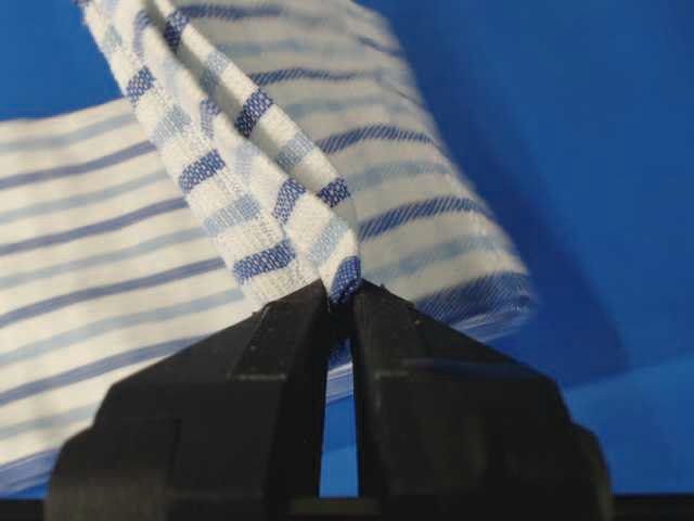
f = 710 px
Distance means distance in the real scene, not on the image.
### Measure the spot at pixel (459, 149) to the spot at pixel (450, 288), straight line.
About 55mm.

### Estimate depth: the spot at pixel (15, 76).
It's about 296mm away.

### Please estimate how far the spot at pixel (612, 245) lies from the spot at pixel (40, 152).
Best guess: 219mm.

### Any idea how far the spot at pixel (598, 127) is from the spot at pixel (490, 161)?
Straight line: 40mm.

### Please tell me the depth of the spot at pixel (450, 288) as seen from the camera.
Somewhere near 238mm.

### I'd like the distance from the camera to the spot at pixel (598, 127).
Somewhere near 254mm.

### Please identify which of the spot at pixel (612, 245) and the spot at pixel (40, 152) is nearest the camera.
The spot at pixel (612, 245).

